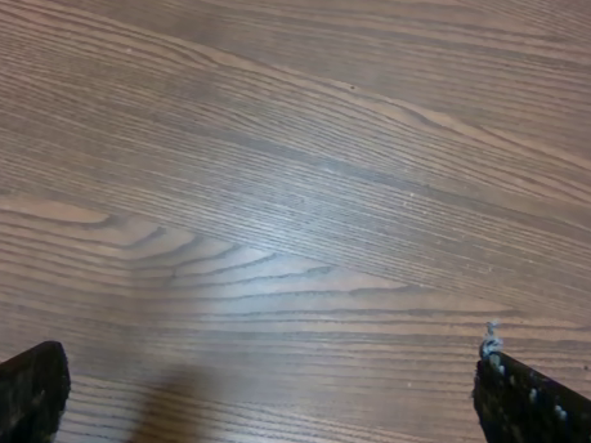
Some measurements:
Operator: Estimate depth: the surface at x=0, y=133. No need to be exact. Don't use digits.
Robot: Twelve inches.
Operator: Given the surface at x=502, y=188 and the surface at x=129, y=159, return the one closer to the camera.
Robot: The surface at x=129, y=159.
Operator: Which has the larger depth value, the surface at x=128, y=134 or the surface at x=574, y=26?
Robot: The surface at x=574, y=26.
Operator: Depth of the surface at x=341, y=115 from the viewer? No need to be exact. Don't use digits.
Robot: Fifteen inches.
